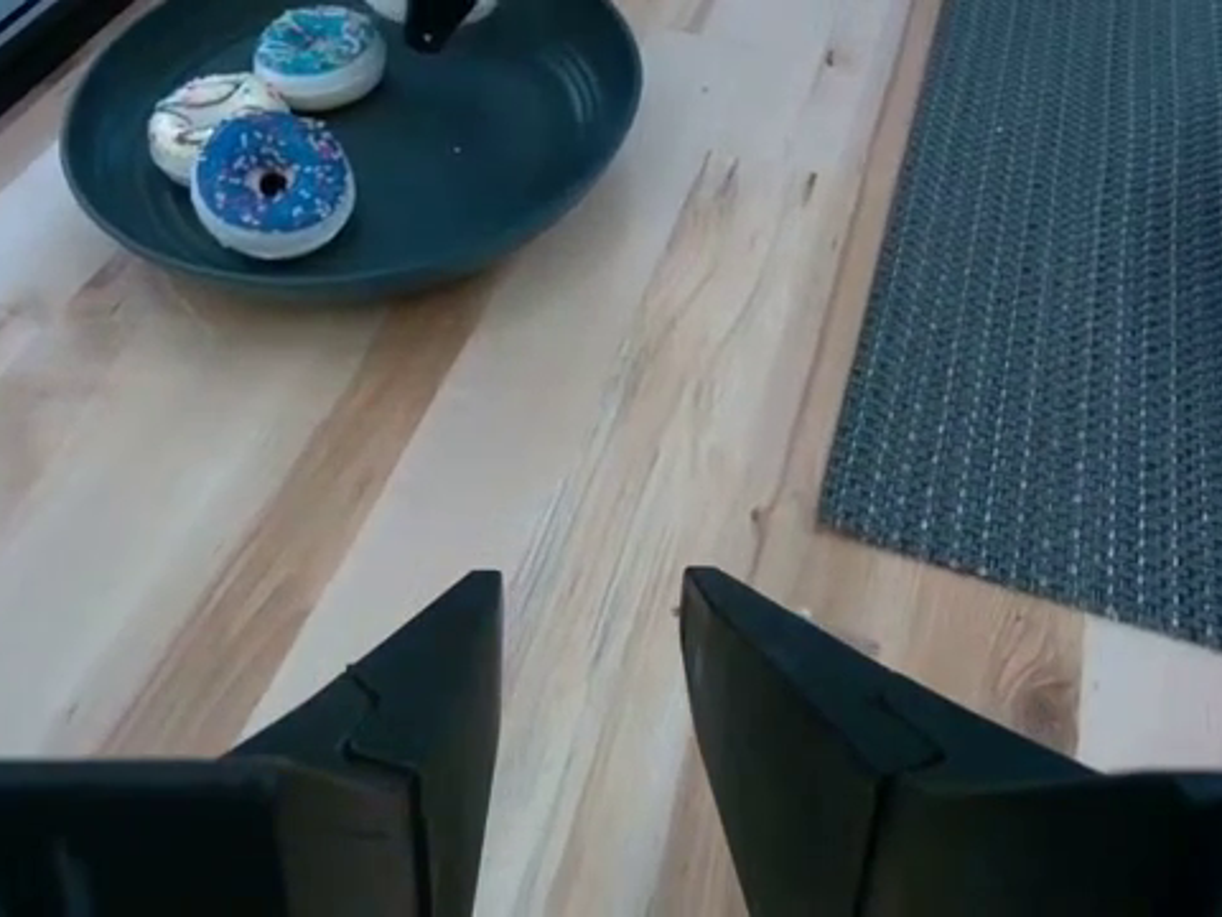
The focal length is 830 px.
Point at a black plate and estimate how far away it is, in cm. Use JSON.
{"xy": [492, 123], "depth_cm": 29.6}
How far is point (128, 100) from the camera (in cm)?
28.9
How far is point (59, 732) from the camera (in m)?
0.188
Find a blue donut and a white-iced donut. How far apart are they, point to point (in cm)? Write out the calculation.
Blue donut: pixel (271, 192), depth ≈ 25.2 cm
White-iced donut: pixel (215, 98), depth ≈ 28.0 cm
Difference across the image ≈ 5.0 cm
Depth difference = 28.0 - 25.2 = 2.8 cm
Total distance = sqrt(difference across the image^2 + depth difference^2) = sqrt(5.0^2 + 2.8^2) = 5.7 cm
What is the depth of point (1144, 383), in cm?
22.4
